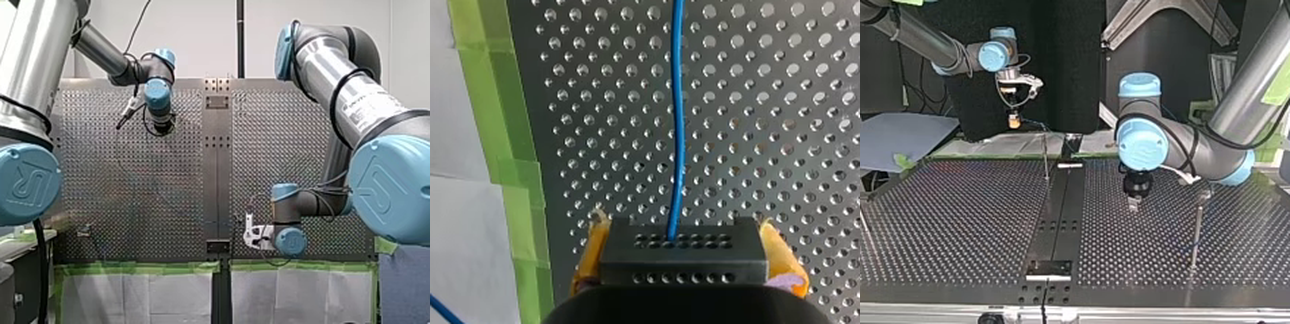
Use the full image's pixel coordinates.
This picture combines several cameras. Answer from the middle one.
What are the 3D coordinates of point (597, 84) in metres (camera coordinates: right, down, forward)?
(-0.037, -0.061, 0.357)

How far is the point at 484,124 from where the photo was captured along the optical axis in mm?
396

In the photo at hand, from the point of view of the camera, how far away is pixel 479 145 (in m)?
0.406

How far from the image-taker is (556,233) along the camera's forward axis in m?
0.424

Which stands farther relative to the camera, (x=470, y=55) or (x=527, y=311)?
(x=527, y=311)

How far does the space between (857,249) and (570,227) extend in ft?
0.834

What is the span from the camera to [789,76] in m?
0.315

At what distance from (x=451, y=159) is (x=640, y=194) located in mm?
180

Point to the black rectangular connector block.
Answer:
[683, 255]

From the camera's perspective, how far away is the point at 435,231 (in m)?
0.472

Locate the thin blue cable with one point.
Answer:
(678, 100)

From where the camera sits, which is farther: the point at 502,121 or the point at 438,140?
the point at 438,140

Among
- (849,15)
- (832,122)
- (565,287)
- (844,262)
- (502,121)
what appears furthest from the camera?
(565,287)

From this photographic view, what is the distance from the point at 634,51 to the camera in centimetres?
33.7

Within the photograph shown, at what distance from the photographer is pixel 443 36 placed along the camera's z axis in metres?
0.373

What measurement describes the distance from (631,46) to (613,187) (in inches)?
4.81

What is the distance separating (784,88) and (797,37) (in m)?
0.036

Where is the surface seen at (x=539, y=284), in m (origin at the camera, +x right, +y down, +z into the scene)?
(-0.108, 0.125, 0.457)

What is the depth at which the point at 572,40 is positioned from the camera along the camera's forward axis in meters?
0.346
